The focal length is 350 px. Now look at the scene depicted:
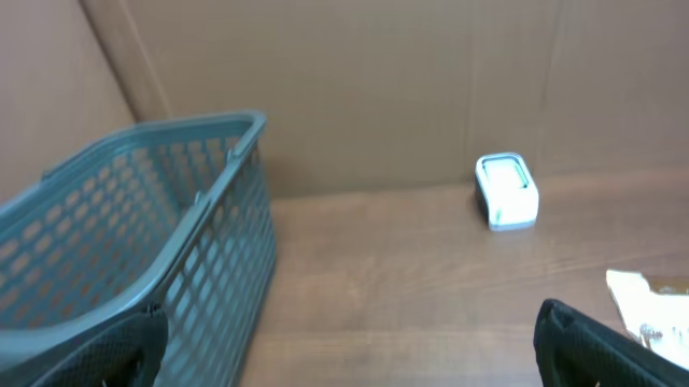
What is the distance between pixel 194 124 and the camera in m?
0.59

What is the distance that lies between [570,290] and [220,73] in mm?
744

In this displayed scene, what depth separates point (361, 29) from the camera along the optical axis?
64.7cm

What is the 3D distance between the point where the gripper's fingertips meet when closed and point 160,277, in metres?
0.25

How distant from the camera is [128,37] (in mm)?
702

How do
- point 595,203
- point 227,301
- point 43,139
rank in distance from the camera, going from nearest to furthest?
1. point 227,301
2. point 43,139
3. point 595,203

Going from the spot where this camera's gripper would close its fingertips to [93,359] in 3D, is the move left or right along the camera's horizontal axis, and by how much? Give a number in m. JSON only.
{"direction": "left", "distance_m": 0.046}

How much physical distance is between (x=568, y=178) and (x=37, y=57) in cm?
105.9

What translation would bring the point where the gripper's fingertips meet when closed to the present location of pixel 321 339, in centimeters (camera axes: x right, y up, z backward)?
(-3.5, -18.1, -42.2)

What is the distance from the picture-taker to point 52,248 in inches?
18.78

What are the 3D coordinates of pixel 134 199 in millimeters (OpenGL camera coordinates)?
(-382, -9, -626)

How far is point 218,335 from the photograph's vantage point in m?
0.41

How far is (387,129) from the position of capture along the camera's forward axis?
75.0 cm

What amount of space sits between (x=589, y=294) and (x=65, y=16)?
1.04 meters

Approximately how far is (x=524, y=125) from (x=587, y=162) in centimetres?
17.3

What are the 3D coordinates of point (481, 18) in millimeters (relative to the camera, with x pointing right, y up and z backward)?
(241, 312, -616)

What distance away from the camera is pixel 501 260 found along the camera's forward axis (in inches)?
23.28

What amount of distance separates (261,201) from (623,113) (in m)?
0.72

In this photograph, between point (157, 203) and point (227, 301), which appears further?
point (157, 203)

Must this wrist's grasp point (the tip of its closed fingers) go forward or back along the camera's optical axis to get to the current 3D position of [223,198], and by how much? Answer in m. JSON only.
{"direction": "forward", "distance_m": 0.314}

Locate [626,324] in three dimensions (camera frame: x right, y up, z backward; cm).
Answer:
(37.3, -17.3, -46.0)

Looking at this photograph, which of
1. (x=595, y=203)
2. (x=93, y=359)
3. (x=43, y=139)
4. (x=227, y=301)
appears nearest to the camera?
(x=93, y=359)

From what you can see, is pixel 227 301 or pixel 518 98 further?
pixel 518 98

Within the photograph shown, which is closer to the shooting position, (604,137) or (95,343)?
(95,343)

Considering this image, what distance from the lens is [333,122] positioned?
754mm

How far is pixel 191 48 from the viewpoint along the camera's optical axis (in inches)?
27.58

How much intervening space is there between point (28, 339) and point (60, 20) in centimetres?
68.4
